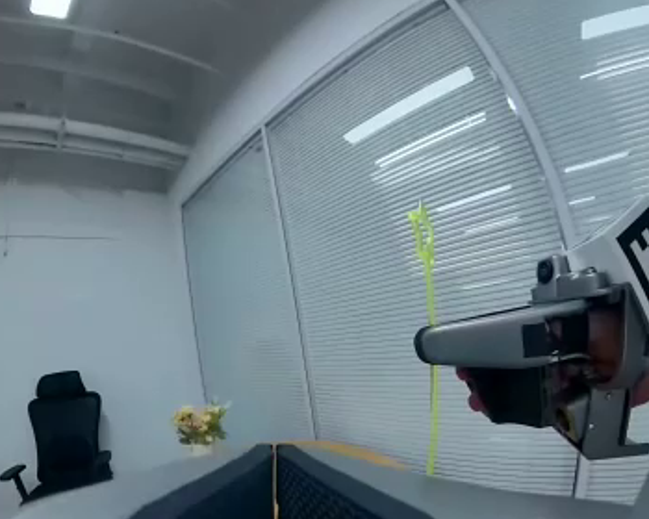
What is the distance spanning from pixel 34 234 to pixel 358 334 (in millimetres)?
2350

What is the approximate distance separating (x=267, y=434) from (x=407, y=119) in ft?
5.733

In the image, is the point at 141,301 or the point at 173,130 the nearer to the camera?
the point at 141,301

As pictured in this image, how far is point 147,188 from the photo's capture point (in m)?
2.308

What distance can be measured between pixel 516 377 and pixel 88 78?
3141 millimetres

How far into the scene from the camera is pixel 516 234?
2.809 feet

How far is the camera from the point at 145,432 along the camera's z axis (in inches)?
62.94

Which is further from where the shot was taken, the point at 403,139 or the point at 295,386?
the point at 295,386

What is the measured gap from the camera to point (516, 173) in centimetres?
86.6

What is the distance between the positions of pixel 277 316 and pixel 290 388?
39.4 cm

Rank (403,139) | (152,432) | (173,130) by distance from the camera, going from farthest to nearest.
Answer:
(173,130)
(152,432)
(403,139)

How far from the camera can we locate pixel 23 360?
1.135 metres

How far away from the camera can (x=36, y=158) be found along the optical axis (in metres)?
1.550

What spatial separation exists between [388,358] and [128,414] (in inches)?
76.56

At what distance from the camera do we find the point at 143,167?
234.3 centimetres

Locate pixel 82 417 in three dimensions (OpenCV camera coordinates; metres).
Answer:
(-1.559, 0.999, 1.208)

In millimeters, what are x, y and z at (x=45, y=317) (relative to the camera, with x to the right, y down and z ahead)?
(-1942, 338, 1348)

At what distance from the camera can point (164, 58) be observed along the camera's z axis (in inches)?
79.83

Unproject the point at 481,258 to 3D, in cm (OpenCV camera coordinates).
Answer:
(52.4, -1.5, 91.4)

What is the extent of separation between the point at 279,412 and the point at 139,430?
1.251 m

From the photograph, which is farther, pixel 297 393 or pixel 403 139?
pixel 297 393

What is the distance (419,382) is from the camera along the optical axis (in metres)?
0.974

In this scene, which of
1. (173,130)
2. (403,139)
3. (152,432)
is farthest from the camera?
(173,130)
